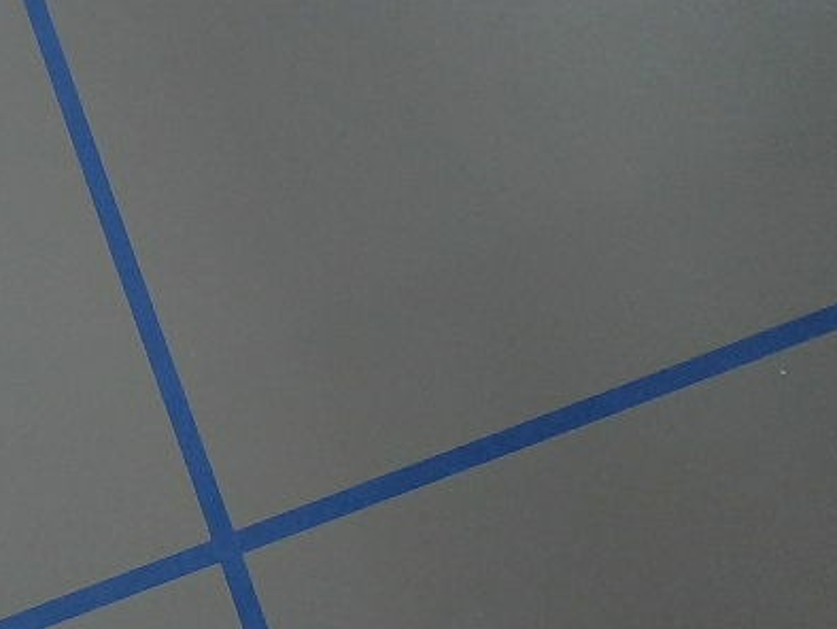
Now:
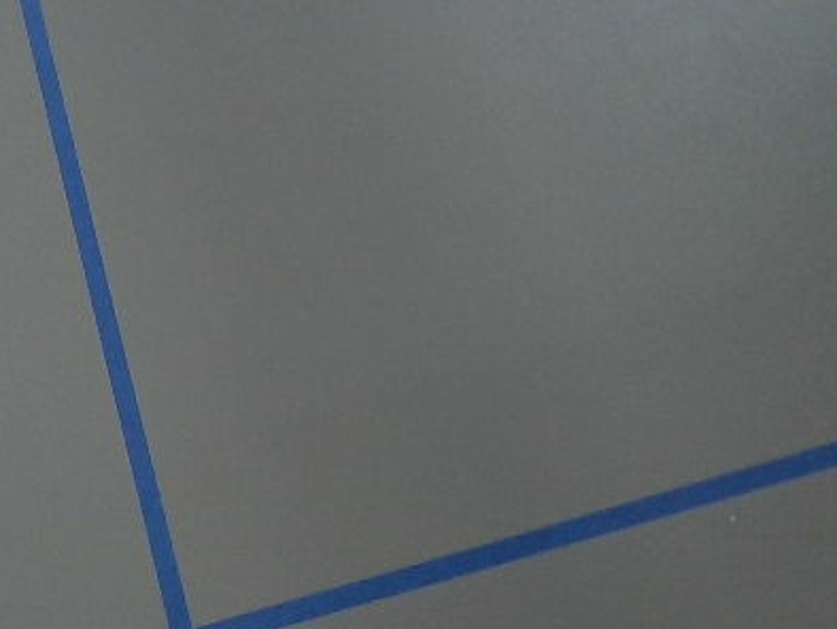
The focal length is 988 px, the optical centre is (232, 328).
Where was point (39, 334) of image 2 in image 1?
[47, 251]
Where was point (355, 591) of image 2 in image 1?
[398, 481]
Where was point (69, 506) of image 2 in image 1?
[94, 423]
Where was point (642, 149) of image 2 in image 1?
[658, 2]
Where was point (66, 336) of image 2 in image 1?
[75, 250]
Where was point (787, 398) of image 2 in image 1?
[829, 243]
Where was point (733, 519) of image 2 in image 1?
[784, 372]
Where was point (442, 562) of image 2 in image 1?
[486, 443]
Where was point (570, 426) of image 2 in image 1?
[606, 292]
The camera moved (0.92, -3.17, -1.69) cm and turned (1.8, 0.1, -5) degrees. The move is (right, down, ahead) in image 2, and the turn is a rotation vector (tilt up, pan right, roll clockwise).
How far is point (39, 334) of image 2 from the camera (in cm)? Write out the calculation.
In image 1: (47, 251)
Lens distortion: small
Corrected for the turn = (47, 251) rotated by (-1.8, -0.1, 5) degrees = (52, 266)
Shift in y = 266 - 334 = -68 px
Pixels from centre = 266 - 328 = -62 px
Depth = (focal length · move down - pixels from centre · move ahead) / shift = (988 · (-3.17) - (-62) · (-1.69)) / (-68) = (-3131.96 - 104.78) / (-68) = -3236.74 / (-68) = 47.6 cm
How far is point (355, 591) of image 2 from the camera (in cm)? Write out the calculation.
In image 1: (398, 481)
Lens distortion: small
Corrected for the turn = (398, 481) rotated by (-1.8, -0.1, 5) degrees = (382, 527)
Shift in y = 527 - 591 = -64 px
Pixels from centre = 527 - 328 = 199 px
Depth = (focal length · move down - pixels from centre · move ahead) / shift = (988 · (-3.17) - 199 · (-1.69)) / (-64) = (-3131.96 - (-336.31)) / (-64) = -2795.65 / (-64) = 43.7 cm
